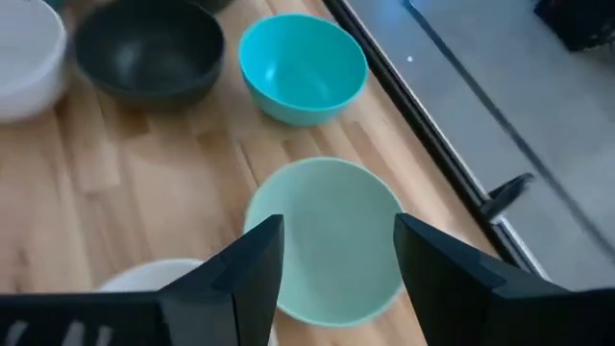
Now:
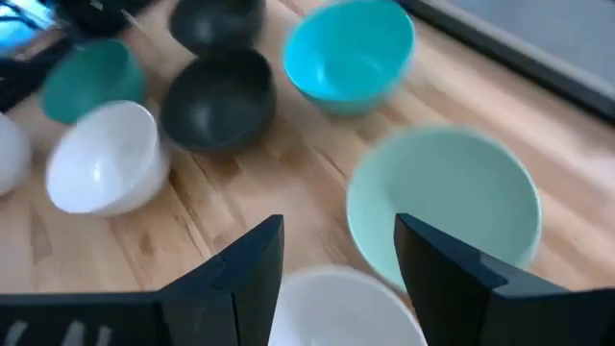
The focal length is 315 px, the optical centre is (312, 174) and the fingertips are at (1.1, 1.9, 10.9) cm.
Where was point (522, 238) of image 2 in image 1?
[380, 294]
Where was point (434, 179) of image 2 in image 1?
[336, 210]
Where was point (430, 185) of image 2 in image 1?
[331, 215]
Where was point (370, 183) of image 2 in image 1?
[279, 194]
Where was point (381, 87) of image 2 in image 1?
[321, 110]
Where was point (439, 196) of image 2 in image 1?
[334, 227]
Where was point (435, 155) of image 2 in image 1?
[345, 190]
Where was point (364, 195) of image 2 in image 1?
[270, 202]
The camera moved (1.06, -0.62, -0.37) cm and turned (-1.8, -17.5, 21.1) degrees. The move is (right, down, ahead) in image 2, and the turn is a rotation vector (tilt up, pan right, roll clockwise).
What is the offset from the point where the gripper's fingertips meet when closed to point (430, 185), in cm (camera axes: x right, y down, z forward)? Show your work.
Same point in image 1: (331, 215)
Lens distortion: small, but the point shifts too little to triangulate reliably
Depth ~ 32.3 cm
Right of the camera = (x - centre x) * depth / focal length = (430 - 312) * 32.3 / 315 = 12.1 cm
Down from the camera = (y - centre y) * depth / focal length = (185 - 174) * 32.3 / 315 = 1.1 cm
Offset = (right, down, depth) - fingertips = (12.1, 1.1, 32.3) - (1.1, 1.9, 10.9) = (11.0, -0.8, 21.4) cm
Is that point where the fingertips would close? no
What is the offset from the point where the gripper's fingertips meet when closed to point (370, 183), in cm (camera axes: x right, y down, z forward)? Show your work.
Same point in image 1: (279, 194)
Lens distortion: small
With the camera's turn undone = (279, 194) rotated by (1.8, 17.5, -21.1) degrees = (382, 177)
Disparity in x = 382 - 370 = 12 px
Pixels from centre = 382 - 312 = 70 px
Depth = (focal length * move right - pixels from centre * move ahead) / disparity = (315 * 1.06 - 70 * (-0.37)) / 12 = (333.9 - (-25.9)) / 12 = 359.8 / 12 = 30.0 cm
Right of the camera = (x - centre x) * depth / focal length = (370 - 312) * 30.0 / 315 = 5.5 cm
Down from the camera = (y - centre y) * depth / focal length = (183 - 174) * 30.0 / 315 = 0.9 cm
Offset = (right, down, depth) - fingertips = (5.5, 0.9, 30.0) - (1.1, 1.9, 10.9) = (4.4, -1.0, 19.1) cm
Is that point where the fingertips would close? no
